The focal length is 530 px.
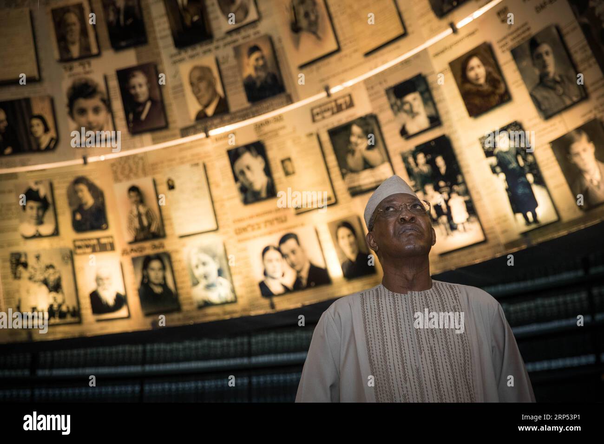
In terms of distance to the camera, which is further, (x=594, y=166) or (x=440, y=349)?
(x=594, y=166)

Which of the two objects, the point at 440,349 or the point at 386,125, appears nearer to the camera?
the point at 440,349

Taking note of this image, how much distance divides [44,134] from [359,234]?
289cm

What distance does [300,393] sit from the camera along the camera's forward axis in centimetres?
189

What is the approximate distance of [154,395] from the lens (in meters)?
4.20

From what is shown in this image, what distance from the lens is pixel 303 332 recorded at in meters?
4.00

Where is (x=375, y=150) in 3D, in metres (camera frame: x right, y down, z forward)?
(0.53, -0.51, 3.83)

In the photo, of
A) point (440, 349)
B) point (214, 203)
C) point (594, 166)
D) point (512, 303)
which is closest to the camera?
point (440, 349)

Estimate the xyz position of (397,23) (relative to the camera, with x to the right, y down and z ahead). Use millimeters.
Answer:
(679, -1402, 3775)

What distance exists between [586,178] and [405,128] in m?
1.20

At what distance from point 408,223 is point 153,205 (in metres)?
2.84

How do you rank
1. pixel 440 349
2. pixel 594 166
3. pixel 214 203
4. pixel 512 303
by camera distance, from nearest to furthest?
1. pixel 440 349
2. pixel 594 166
3. pixel 512 303
4. pixel 214 203

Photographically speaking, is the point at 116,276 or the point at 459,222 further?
the point at 116,276

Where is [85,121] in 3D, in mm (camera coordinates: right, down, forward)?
(-1856, -863, 4578)

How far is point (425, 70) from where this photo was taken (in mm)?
3674

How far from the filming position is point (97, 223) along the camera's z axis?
4449 millimetres

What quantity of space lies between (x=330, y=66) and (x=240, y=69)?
0.77m

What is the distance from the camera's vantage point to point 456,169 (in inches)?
139

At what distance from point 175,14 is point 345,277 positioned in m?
2.66

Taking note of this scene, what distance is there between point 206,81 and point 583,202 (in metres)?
2.91

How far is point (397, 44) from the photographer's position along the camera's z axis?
3781 mm

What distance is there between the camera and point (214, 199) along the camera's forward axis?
4.27 metres

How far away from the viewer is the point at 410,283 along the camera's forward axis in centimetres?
203
